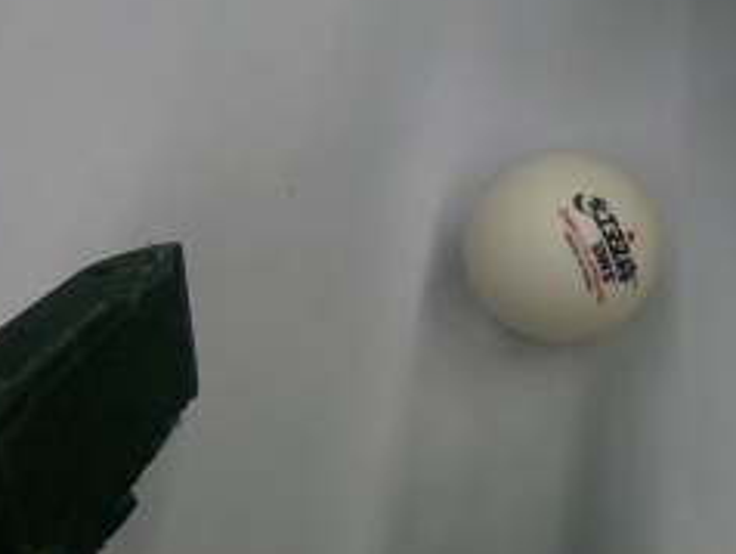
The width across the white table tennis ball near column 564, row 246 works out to 4cm.
